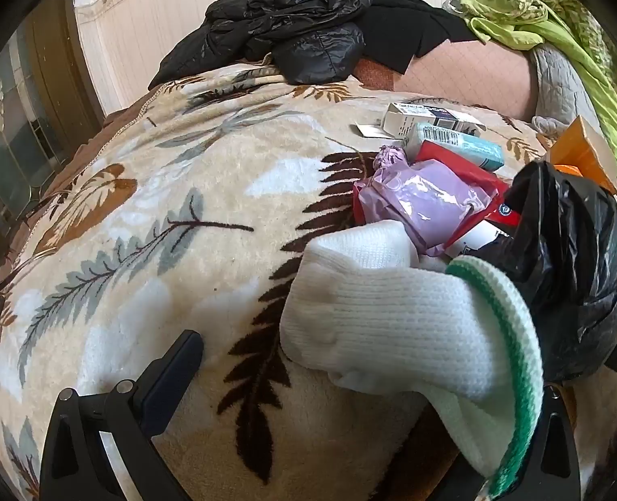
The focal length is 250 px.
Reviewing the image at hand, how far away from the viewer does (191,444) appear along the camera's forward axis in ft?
0.222

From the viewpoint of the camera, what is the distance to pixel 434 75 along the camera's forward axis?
1.235 ft

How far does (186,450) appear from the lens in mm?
66

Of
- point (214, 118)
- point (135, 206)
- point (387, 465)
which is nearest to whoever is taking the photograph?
point (387, 465)

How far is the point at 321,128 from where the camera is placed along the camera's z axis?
0.751 ft

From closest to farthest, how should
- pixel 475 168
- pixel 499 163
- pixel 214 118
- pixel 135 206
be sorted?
pixel 475 168 → pixel 499 163 → pixel 135 206 → pixel 214 118

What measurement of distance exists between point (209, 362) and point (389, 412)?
7.6cm

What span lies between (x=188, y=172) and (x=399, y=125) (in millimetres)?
201

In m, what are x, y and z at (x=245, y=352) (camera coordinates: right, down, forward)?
(-0.026, 0.043, 0.096)

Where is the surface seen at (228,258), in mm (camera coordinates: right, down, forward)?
(-42, 4, 126)

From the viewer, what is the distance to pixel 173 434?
7.0 cm

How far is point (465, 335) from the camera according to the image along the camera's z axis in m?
0.043

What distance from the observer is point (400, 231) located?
0.299 ft

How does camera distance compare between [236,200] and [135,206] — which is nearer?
[236,200]

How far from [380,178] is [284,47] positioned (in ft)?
1.398

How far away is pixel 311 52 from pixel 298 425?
0.494 m

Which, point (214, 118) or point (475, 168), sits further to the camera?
point (214, 118)

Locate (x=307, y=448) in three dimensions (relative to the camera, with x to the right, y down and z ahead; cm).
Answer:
(0.0, 7.1, 6.9)

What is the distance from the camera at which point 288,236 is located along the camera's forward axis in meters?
0.138

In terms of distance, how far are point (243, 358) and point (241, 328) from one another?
14mm

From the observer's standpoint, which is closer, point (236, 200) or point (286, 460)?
point (286, 460)

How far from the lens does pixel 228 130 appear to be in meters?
0.272

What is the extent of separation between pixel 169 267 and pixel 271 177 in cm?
8.9
